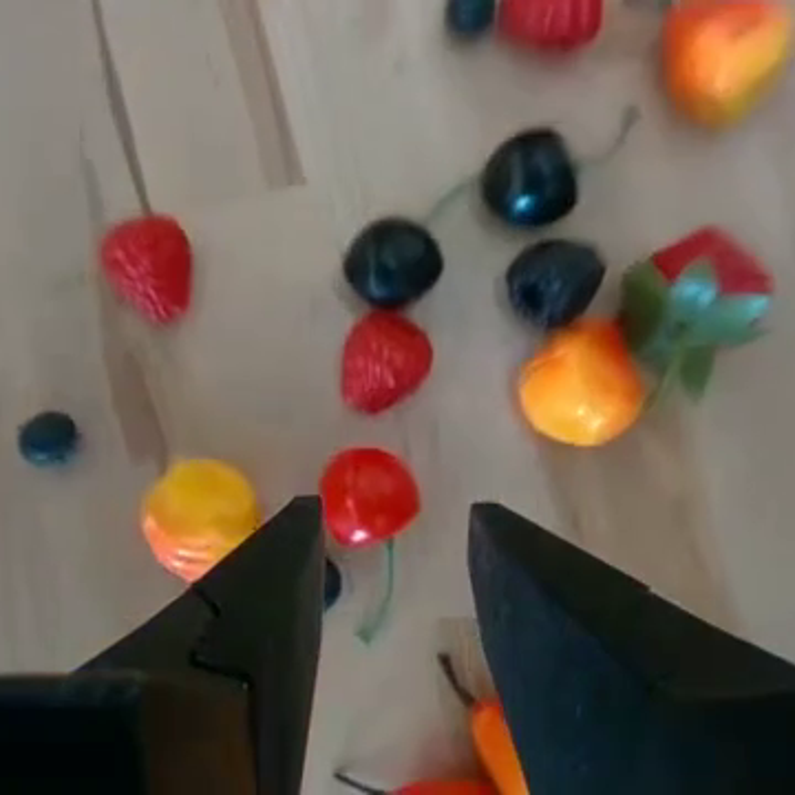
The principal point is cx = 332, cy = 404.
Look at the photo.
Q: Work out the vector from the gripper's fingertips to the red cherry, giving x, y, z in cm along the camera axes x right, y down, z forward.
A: -0.1, 0.4, 7.3
